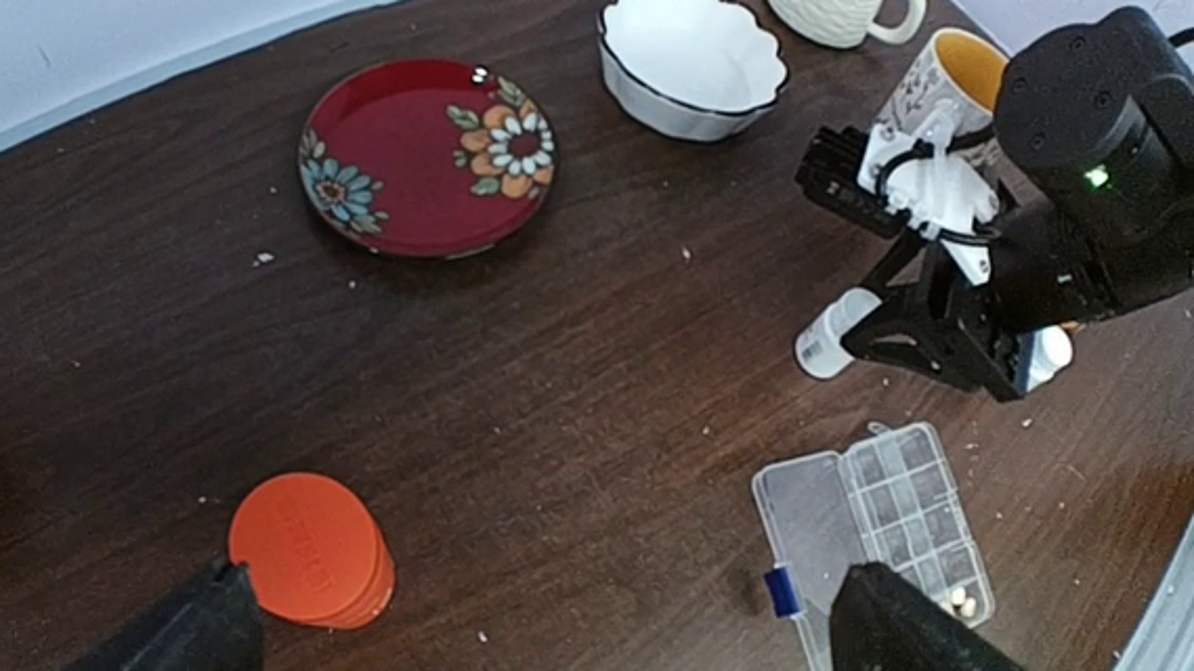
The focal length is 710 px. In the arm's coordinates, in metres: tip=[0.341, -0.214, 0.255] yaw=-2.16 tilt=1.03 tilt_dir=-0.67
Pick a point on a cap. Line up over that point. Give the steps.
Cap: at (309, 546)
Spot straight below the gripper: (477, 655)
Gap right in the image ≈ -0.062 m
Gap up in the image ≈ 0.030 m
Image right, in the arm's axes = (cos(yaw), sin(yaw)) = (cos(-2.16), sin(-2.16)) = (-0.556, -0.831)
Image up, in the arm's axes = (-sin(yaw), cos(yaw)) = (0.831, -0.556)
Move = gap right · image right + gap up · image up = -0.062 · (-0.556, -0.831) + 0.030 · (0.831, -0.556) = (0.059, 0.035) m
New position = tip + move = (0.341, -0.214) + (0.059, 0.035) = (0.400, -0.179) m
Distance to move = √(0.059² + 0.035²) = 0.069 m
Lined up already (within 0.02 m)? 0.069 ≥ 0.02, so no
